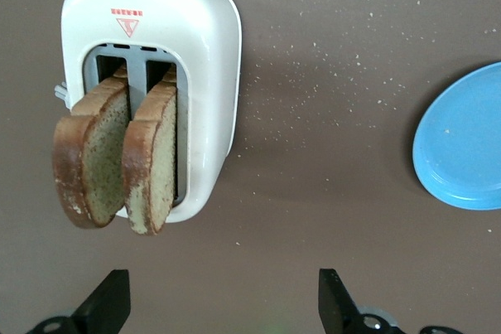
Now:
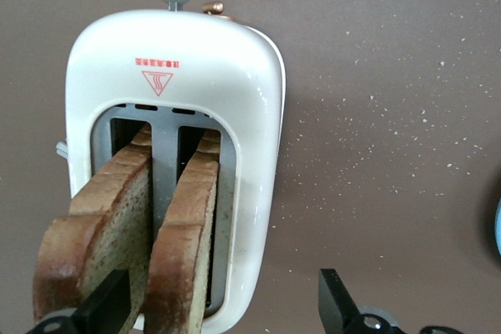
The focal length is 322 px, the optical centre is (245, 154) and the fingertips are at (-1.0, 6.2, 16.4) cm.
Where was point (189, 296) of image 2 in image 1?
[149, 160]
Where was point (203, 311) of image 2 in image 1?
[170, 197]
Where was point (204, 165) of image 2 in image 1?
[164, 88]
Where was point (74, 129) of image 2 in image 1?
[70, 64]
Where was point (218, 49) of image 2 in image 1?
[169, 1]
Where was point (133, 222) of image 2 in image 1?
[116, 130]
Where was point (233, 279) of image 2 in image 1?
[192, 175]
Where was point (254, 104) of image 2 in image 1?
[198, 43]
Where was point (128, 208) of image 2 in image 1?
[112, 118]
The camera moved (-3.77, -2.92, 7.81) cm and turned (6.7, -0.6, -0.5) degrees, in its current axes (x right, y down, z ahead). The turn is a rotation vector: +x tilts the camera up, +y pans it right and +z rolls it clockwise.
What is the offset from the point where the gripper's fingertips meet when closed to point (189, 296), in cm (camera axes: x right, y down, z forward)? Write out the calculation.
Same point in image 1: (149, 160)
Lens distortion: small
Without the rotation = (149, 160) rotated by (-6.7, 0.6, 0.5) degrees = (152, 197)
Parallax in y = 197 - 296 = -99 px
Pixels from centre = 197 - 154 = 43 px
Depth = (focal length * move down - pixels from centre * move ahead) / parallax = (322 * (-2.92) - 43 * 7.81) / (-99) = (-940.24 - 335.83) / (-99) = -1276.07 / (-99) = 12.9 cm
Right of the camera = (x - centre x) * depth / focal length = (189 - 245) * 12.9 / 322 = -2.2 cm
Down from the camera = (y - centre y) * depth / focal length = (296 - 154) * 12.9 / 322 = 5.7 cm
Offset = (right, down, depth) - fingertips = (-2.2, 5.7, 12.9) - (-1.0, 6.2, 16.4) = (-1.2, -0.5, -3.5) cm
Would closing now pinch that exact spot? maybe
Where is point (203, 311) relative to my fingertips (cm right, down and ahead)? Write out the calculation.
Same point in image 1: (170, 197)
Lens distortion: small
Without the rotation = (170, 197) rotated by (-6.7, 0.6, 0.5) degrees = (171, 235)
Parallax in y = 235 - 311 = -76 px
Pixels from centre = 235 - 154 = 81 px
Depth = (focal length * move down - pixels from centre * move ahead) / parallax = (322 * (-2.92) - 81 * 7.81) / (-76) = (-940.24 - 632.61) / (-76) = -1572.85 / (-76) = 20.7 cm
Right of the camera = (x - centre x) * depth / focal length = (203 - 245) * 20.7 / 322 = -2.7 cm
Down from the camera = (y - centre y) * depth / focal length = (311 - 154) * 20.7 / 322 = 10.1 cm
Offset = (right, down, depth) - fingertips = (-2.7, 10.1, 20.7) - (-1.0, 6.2, 16.4) = (-1.7, 3.9, 4.3) cm
Would closing now pinch that exact spot? no
